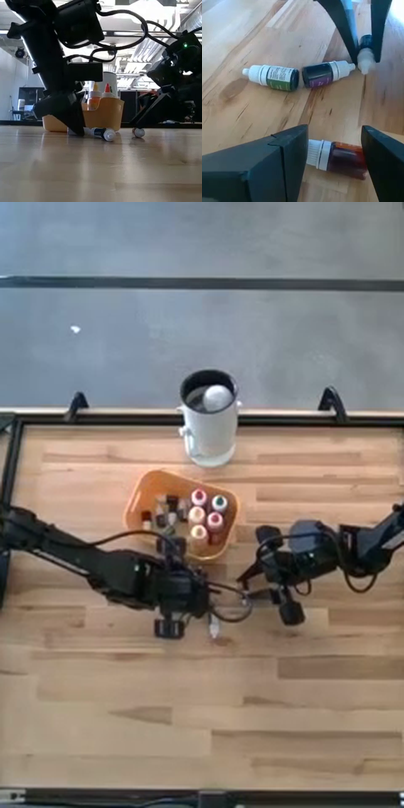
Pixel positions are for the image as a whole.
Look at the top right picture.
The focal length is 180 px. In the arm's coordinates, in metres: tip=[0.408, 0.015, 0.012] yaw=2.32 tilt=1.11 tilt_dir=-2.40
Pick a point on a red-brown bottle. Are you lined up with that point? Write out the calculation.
Red-brown bottle: at (339, 157)
Spot straight below the gripper: (336, 142)
Gap right in the picture ≈ 0.002 m
Gap up in the picture ≈ -0.010 m
Picture right, in the arm's axes = (cos(yaw), sin(yaw)) = (cos(2.32), sin(2.32)) = (-0.681, 0.732)
Picture up, in the arm's axes = (-sin(yaw), cos(yaw)) = (-0.732, -0.681)
Move = gap right × picture right + gap up × picture up = 0.002 × (-0.681, 0.732) + (-0.010) × (-0.732, -0.681) = (0.006, 0.008) m
New position = tip + move = (0.408, 0.015) + (0.006, 0.008) = (0.414, 0.023) m
Length of the move = √(0.006² + 0.008²) = 0.010 m
Lined up (within 0.02 m)? 0.010 < 0.02, so yes
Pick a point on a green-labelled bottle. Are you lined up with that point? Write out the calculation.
Green-labelled bottle: at (274, 75)
Spot straight below the gripper: (336, 142)
Gap right in the picture ≈ -0.047 m
Gap up in the picture ≈ 0.056 m
Picture right, in the arm's axes = (cos(yaw), sin(yaw)) = (cos(2.32), sin(2.32)) = (-0.681, 0.732)
Picture up, in the arm's axes = (-sin(yaw), cos(yaw)) = (-0.732, -0.681)
Move = gap right × picture right + gap up × picture up = -0.047 × (-0.681, 0.732) + 0.056 × (-0.732, -0.681) = (-0.009, -0.073) m
New position = tip + move = (0.408, 0.015) + (-0.009, -0.073) = (0.399, -0.058) m
Length of the move = √((-0.009)² + (-0.073)²) = 0.074 m
Lined up (within 0.02 m)? 0.074 ≥ 0.02, so no
